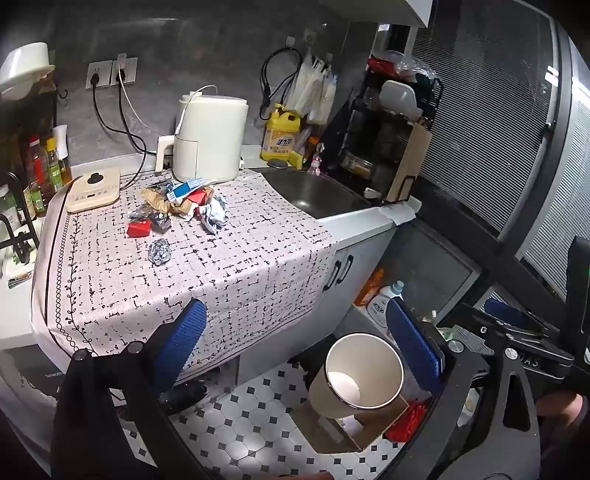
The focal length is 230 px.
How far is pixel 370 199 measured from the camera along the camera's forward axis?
80.6cm

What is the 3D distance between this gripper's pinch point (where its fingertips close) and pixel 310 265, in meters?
0.390

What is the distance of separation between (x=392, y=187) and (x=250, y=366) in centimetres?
85.8

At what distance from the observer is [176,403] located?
0.551 m

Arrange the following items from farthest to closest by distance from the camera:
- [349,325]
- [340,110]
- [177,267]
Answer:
1. [349,325]
2. [340,110]
3. [177,267]

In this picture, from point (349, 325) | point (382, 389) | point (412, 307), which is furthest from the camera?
point (349, 325)

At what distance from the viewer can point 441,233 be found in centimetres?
82.1

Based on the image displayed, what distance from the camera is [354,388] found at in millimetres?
651

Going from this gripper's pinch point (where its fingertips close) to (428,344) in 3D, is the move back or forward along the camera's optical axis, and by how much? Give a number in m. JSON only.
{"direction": "back", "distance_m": 0.054}

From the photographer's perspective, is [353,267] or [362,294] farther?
[362,294]

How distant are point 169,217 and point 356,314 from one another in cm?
102.2

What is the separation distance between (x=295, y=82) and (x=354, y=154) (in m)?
0.382

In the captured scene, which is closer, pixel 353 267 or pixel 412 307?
pixel 353 267

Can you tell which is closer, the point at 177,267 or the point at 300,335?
the point at 177,267

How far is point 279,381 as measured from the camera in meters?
1.037

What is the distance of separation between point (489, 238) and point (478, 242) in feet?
0.173

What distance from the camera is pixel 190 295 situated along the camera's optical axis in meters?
0.333

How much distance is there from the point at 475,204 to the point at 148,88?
1.273 meters

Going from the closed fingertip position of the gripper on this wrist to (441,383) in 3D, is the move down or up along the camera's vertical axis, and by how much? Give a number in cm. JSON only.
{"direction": "down", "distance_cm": 2.1}

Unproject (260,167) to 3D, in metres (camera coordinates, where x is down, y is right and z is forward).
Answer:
(-0.266, -0.131, 0.840)

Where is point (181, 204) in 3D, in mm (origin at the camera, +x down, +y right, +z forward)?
(-72, -252, 457)

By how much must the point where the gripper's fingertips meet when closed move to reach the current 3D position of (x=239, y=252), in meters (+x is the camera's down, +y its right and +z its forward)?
(-0.004, -0.108, 0.301)

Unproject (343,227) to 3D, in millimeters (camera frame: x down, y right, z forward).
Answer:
(-25, 132, 607)

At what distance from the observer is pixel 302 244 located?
49.9 centimetres

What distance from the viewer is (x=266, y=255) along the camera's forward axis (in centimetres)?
44.4

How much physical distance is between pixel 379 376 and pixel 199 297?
60.1cm

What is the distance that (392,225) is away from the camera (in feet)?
2.441
